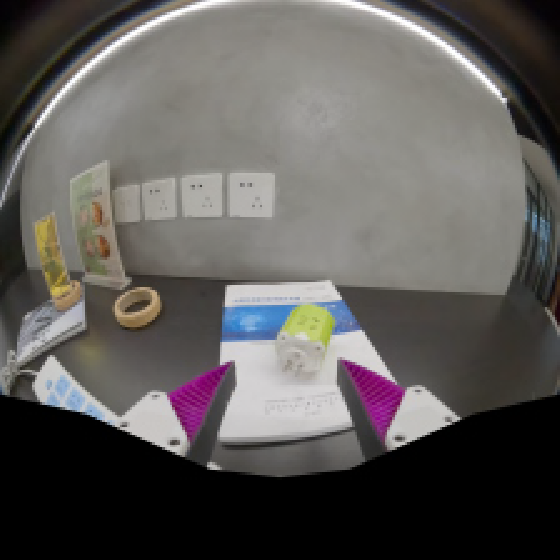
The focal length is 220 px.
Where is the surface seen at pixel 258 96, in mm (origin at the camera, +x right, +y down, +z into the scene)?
(-41, -343, 298)

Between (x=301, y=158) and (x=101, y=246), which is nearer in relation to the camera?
(x=301, y=158)

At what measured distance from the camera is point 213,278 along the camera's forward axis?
0.48 meters

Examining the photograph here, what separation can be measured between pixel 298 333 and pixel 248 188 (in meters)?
0.29

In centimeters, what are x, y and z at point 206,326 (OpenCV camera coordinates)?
(-12.4, 7.8, 34.7)

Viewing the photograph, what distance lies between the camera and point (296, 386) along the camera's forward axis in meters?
0.24

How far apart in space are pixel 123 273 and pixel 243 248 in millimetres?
305

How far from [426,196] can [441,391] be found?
0.39m

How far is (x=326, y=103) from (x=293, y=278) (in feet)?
1.23

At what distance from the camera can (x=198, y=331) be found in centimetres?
33.5

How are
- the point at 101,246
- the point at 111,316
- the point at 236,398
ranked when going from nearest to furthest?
the point at 236,398
the point at 111,316
the point at 101,246

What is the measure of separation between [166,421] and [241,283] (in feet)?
1.33

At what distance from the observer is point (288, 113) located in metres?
0.32

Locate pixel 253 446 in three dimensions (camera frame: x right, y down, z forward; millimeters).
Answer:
(-28, 177, 180)

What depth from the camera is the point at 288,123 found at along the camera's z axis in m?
0.33

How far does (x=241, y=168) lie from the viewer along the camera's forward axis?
369 millimetres

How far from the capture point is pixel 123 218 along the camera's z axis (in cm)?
40.9

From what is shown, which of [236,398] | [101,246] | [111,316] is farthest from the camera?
[101,246]

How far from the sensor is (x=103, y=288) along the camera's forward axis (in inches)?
16.50

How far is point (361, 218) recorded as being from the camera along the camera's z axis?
406 mm

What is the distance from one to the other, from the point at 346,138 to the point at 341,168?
2.48 inches

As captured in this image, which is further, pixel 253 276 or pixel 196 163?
pixel 253 276

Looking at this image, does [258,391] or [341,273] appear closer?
[258,391]
